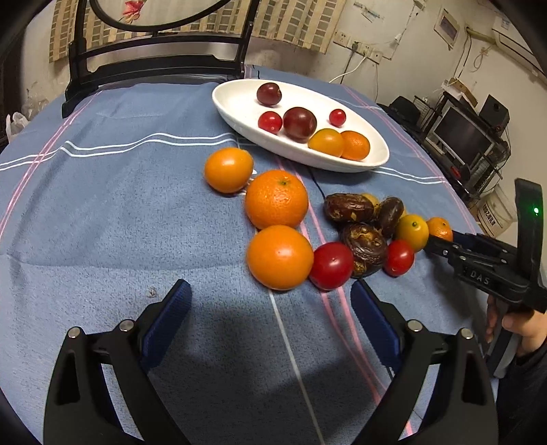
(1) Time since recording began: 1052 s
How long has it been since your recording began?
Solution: It has been 1052 seconds since the recording began.
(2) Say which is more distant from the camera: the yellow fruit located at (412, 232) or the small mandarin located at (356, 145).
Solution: small mandarin
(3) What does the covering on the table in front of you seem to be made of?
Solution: Fabric
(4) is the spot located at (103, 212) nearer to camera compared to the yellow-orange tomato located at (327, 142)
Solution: yes
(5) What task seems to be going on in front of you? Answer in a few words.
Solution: Sorting or moving small fruits
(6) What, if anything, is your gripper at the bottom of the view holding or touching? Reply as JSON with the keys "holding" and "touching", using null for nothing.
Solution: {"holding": null, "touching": null}
